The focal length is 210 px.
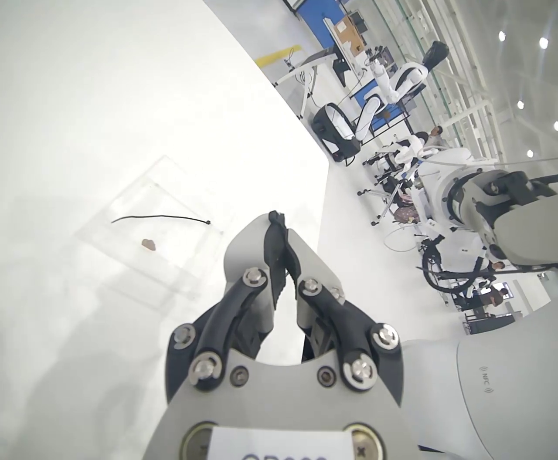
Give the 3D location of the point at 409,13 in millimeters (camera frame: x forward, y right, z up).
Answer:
(3962, 2676, 4618)

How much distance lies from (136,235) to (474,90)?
21.403 ft

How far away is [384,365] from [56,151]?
0.908 ft

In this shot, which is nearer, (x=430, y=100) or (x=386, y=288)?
(x=386, y=288)

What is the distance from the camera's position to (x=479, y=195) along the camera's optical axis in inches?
6.68

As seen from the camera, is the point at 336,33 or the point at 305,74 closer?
the point at 336,33

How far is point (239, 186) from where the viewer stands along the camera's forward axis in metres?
0.329

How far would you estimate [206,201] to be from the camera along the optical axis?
0.890ft

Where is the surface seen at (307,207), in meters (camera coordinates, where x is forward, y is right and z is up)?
(0.465, 0.055, 0.051)

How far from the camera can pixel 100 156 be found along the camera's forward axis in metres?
0.195

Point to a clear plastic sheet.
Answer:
(130, 196)

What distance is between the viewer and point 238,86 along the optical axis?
17.02 inches

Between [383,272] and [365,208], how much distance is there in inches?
33.68

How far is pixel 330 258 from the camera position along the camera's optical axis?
171.9 cm

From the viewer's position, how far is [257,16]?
8.580 feet

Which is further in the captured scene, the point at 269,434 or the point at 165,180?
the point at 165,180

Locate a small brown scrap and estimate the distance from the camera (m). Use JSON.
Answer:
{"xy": [148, 245], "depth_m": 0.201}

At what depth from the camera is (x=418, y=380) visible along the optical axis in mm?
367

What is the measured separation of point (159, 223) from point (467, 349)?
1.728ft
